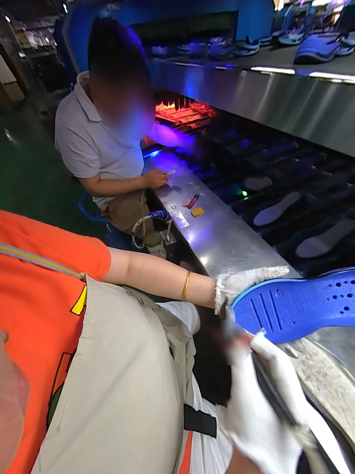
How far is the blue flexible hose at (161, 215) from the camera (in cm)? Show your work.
Edge pixels: (149, 214), (170, 214)
Actual size across the view ≈ 8.0 cm
Apparent size = 170 - 149 = 21 px
Focal length ≈ 170 px
Distance = focal length * actual size / apparent size = 170 * 8.0 / 21 = 64.8 cm
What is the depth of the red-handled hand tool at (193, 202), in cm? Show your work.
Edge pixels: (198, 193), (188, 208)
Actual size across the view ≈ 8.2 cm
Apparent size = sqrt((198 - 188)^2 + (208 - 193)^2) = 18 px
Distance = focal length * actual size / apparent size = 170 * 8.2 / 18 = 77.4 cm
